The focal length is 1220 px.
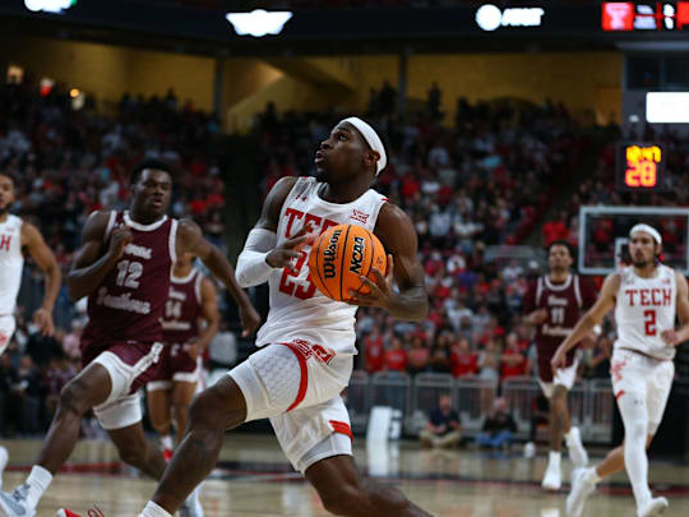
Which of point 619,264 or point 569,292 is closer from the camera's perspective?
point 569,292

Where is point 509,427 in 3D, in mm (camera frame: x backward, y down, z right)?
(-18492, 2555, 2506)

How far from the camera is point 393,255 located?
5.57m

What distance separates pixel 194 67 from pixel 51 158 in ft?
38.8

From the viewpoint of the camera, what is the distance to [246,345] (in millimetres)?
22756

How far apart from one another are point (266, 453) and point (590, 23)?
50.5 feet

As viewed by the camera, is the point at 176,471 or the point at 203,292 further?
the point at 203,292

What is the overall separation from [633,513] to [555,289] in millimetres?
4265

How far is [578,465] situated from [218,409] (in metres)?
8.06

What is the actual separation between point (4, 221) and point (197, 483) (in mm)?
5542

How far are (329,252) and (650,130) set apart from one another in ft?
77.7

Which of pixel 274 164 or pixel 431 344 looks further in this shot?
pixel 274 164

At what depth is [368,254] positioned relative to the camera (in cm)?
506

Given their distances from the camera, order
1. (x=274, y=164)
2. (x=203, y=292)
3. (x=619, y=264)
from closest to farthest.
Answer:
(x=203, y=292), (x=619, y=264), (x=274, y=164)

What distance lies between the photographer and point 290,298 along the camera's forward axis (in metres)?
5.48

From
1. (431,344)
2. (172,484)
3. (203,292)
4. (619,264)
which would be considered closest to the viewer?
(172,484)

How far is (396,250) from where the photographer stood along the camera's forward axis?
18.2 feet

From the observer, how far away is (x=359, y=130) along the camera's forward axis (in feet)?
18.5

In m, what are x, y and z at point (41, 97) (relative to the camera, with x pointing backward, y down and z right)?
(-30.65, -4.04, -7.61)

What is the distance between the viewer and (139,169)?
7.78 metres

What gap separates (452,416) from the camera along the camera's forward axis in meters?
18.7

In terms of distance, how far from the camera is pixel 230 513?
8.60 metres

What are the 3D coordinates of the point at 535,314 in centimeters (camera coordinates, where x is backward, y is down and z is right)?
(-1337, 62, 209)
